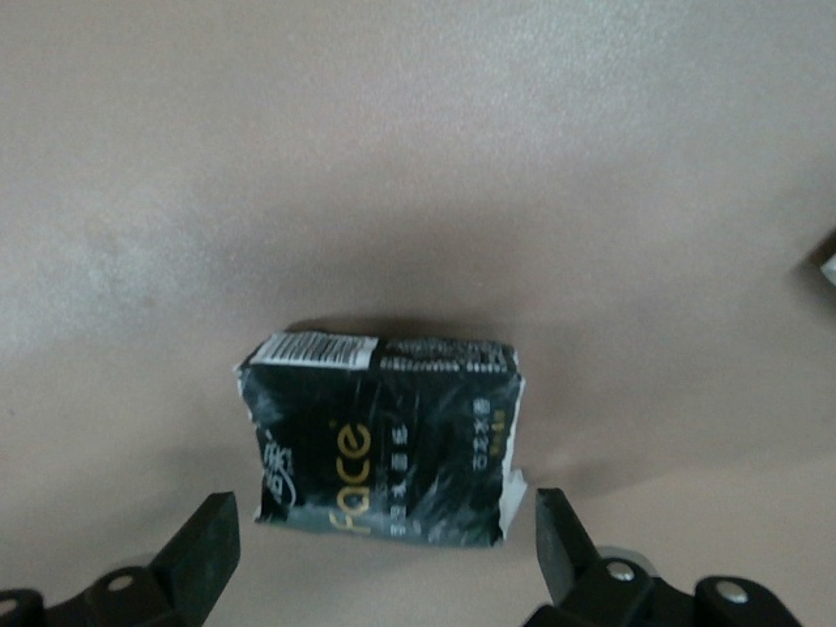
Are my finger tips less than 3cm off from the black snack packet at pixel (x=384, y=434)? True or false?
false

